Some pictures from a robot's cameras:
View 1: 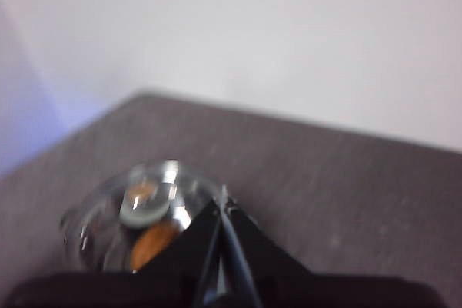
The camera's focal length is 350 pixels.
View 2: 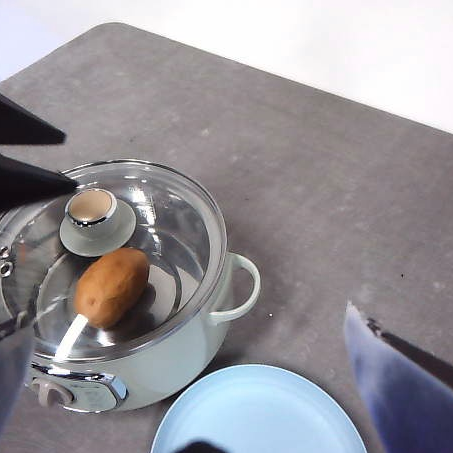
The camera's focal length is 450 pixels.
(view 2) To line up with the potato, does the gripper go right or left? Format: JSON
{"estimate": "left"}

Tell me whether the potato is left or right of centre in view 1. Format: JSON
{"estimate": "left"}

